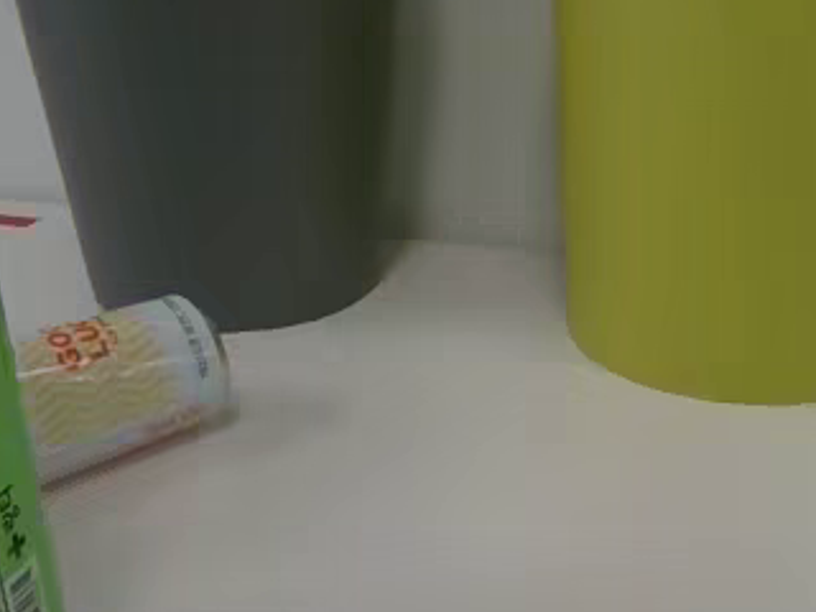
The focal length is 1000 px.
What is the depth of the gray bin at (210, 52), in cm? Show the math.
Real span ≈ 16.5 cm
Edge pixels: (33, 68), (390, 77)
Apparent span = √((390 − 33)² + (77 − 68)²) = 357 px
Distance = focal length × real span ÷ apparent span = 1000 × 16.5 ÷ 357 = 46.2 cm
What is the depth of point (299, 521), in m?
0.35
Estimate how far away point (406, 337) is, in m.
0.49
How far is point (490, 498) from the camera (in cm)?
36.7
